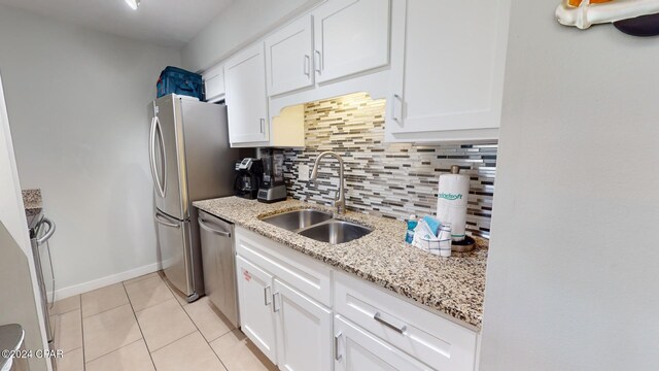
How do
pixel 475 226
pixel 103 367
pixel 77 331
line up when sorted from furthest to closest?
pixel 77 331 > pixel 103 367 > pixel 475 226

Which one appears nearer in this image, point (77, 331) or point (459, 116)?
point (459, 116)

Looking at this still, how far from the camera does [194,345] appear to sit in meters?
1.68

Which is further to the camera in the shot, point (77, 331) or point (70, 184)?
point (70, 184)

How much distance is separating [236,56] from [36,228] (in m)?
1.63

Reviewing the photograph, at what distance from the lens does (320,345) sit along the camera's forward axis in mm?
1079

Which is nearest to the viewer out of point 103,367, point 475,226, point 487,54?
point 487,54

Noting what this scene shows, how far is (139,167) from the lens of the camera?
2.52m

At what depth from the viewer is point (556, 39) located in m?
0.43

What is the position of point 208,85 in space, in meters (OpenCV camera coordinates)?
(-1.14, -0.94, 2.35)

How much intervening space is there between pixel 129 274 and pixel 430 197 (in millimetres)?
2965

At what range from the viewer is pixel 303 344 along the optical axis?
1.17m

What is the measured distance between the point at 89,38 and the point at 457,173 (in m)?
3.10

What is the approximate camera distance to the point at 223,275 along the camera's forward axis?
5.83 ft

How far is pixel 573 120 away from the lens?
43cm

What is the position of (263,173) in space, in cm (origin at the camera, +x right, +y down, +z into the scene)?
(-56, -10, 212)

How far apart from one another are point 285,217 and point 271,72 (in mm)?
966

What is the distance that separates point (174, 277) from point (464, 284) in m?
2.40

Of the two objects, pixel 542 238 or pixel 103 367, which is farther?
pixel 103 367

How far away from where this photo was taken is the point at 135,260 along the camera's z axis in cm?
257

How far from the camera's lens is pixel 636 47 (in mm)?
370

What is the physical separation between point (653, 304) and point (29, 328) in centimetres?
146

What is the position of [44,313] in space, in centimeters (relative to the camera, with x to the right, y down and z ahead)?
(-163, 73, 143)
